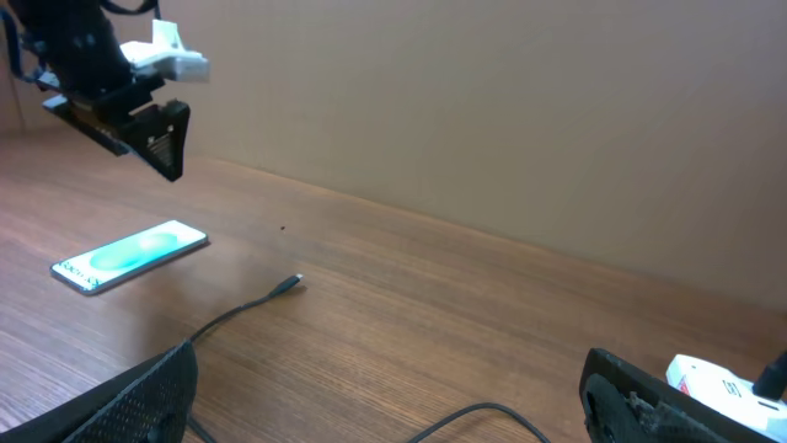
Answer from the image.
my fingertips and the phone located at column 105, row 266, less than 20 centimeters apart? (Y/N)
N
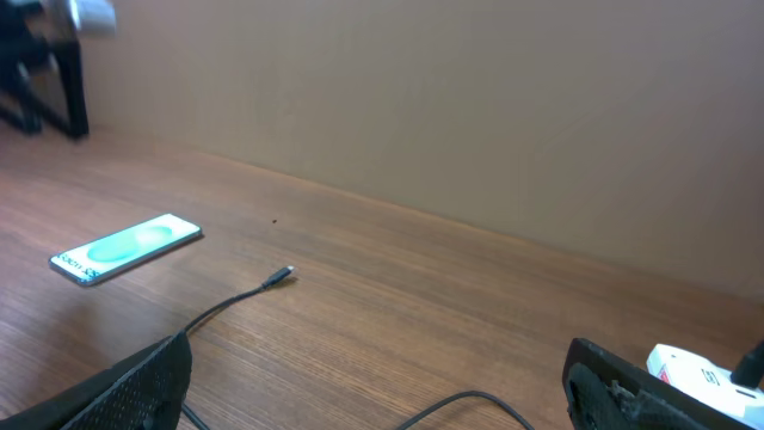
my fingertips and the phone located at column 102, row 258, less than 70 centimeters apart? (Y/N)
Y
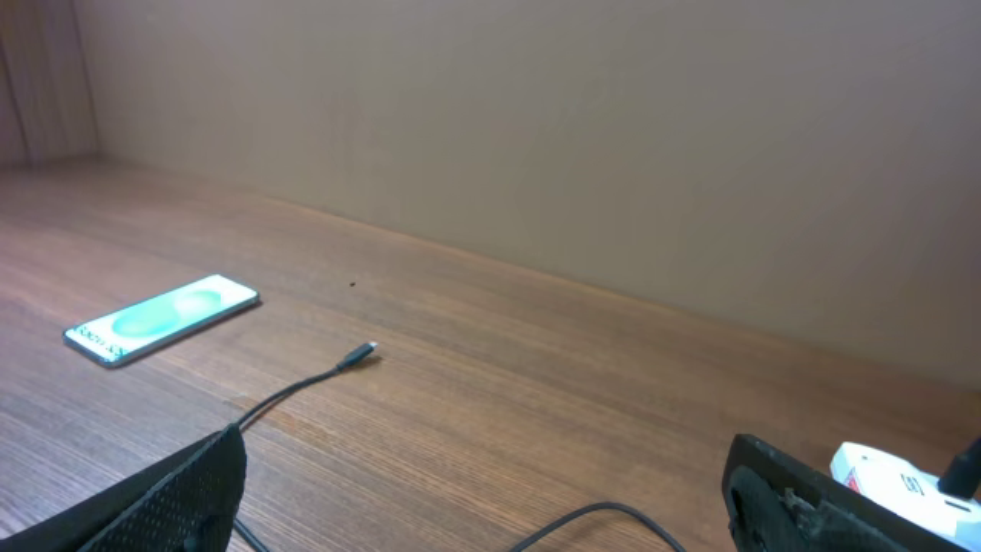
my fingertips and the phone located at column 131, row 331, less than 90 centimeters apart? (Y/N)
Y
